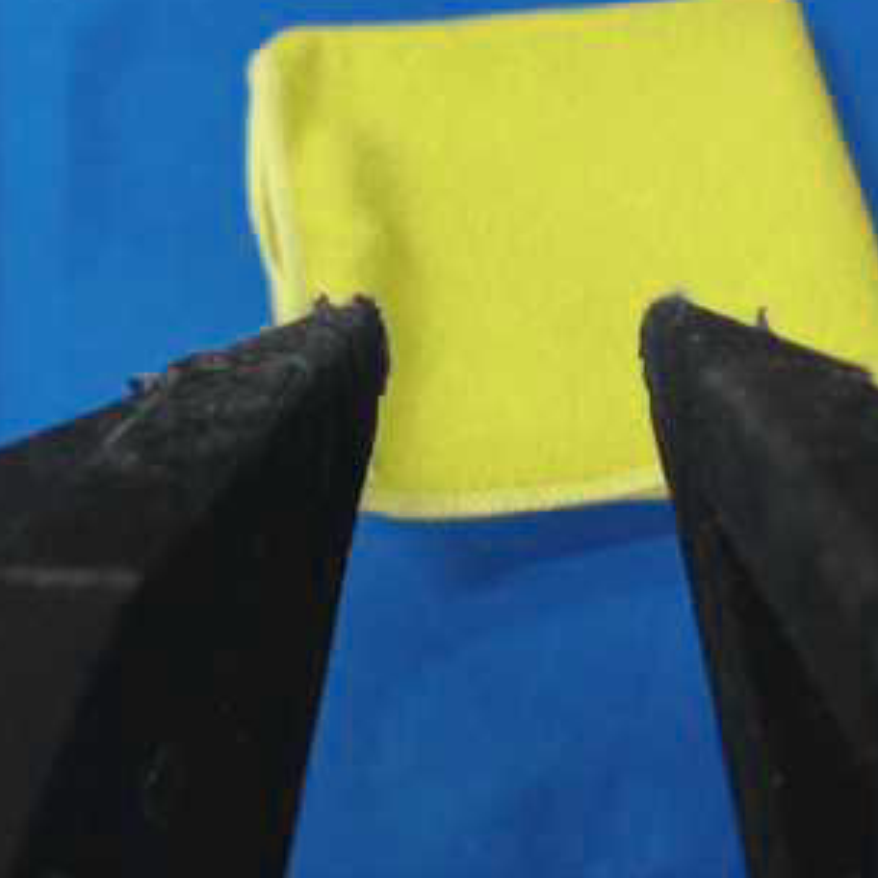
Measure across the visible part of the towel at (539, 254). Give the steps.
Physical span ~ 14.5 cm
Edge pixels: (270, 284), (867, 219)
Span in pixels = sqrt((867 - 270)**2 + (284 - 219)**2) = 601 px
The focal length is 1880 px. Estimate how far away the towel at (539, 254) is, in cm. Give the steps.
Distance = focal length * physical span / span in pixels = 1880 * 14.5 / 601 = 45.4 cm
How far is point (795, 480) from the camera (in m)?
0.103
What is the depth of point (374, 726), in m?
0.384
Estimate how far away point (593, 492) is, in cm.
40.3
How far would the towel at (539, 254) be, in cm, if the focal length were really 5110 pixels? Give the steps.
Distance = focal length * physical span / span in pixels = 5110 * 14.5 / 601 = 123.3 cm
